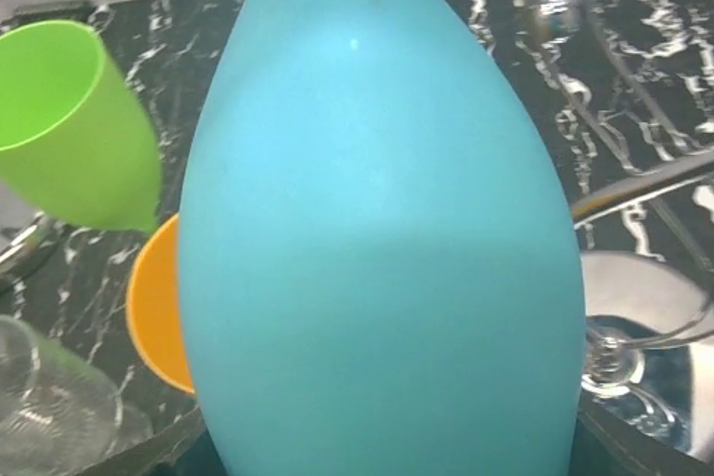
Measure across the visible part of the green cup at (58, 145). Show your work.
True size ~ 7.7 cm
Endpoints: (21, 194), (117, 68)
Apparent size = sqrt((117 - 21)**2 + (194 - 68)**2) = 158 px
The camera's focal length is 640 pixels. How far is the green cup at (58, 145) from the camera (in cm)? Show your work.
Depth = focal length * true size / apparent size = 640 * 7.7 / 158 = 31.2 cm
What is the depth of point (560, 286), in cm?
9.3
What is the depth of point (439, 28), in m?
0.085
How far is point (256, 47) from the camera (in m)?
0.083
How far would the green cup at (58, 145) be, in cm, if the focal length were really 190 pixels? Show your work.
Depth = focal length * true size / apparent size = 190 * 7.7 / 158 = 9.3 cm
